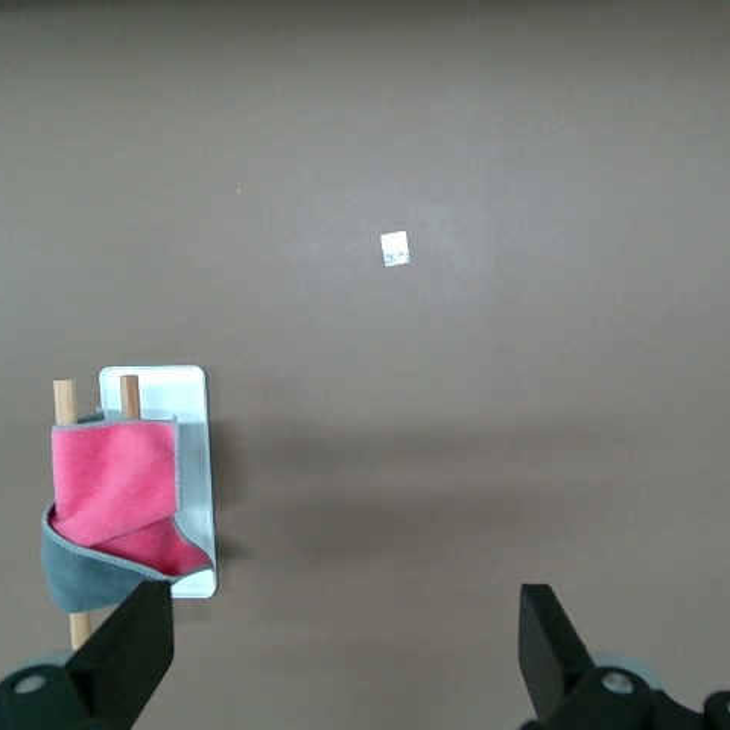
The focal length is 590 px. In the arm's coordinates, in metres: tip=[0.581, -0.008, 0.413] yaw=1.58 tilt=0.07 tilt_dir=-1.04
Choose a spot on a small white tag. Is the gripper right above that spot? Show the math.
Small white tag: at (393, 242)
Spot straight below the gripper: (402, 382)
Error right in the picture ≈ -0.008 m
Error up in the picture ≈ 0.135 m
Picture right, in the arm's axes = (cos(yaw), sin(yaw)) = (cos(1.58), sin(1.58)) = (-0.009, 1.000)
Picture up, in the arm's axes = (-sin(yaw), cos(yaw)) = (-1.000, -0.009)
Move = error right * picture right + error up * picture up = -0.008 * (-0.009, 1.000) + 0.135 * (-1.000, -0.009) = (-0.135, -0.009) m
Target = tip + move = (0.581, -0.008) + (-0.135, -0.009) = (0.446, -0.017) m
Length of the move = sqrt((-0.135)^2 + (-0.009)^2) = 0.135 m
Lined up (within 0.02 m)? 0.135 >= 0.02, so no
